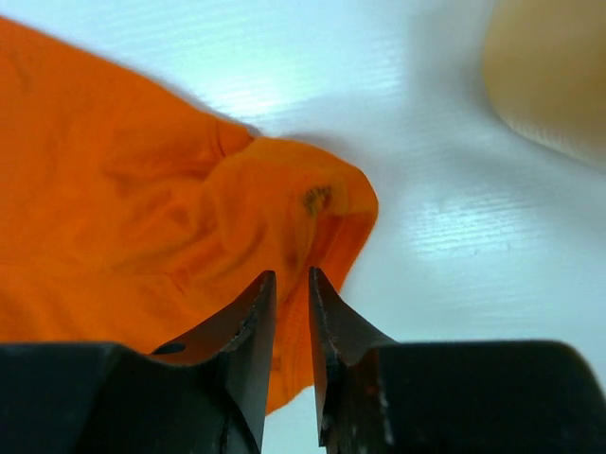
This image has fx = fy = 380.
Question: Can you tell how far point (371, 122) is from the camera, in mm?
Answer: About 187 mm.

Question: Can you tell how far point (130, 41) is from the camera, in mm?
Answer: About 186 mm.

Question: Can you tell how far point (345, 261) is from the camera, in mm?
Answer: About 203 mm.

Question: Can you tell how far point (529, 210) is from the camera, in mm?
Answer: About 193 mm.

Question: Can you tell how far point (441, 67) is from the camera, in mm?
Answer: About 177 mm.

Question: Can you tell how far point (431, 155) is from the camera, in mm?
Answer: About 189 mm.

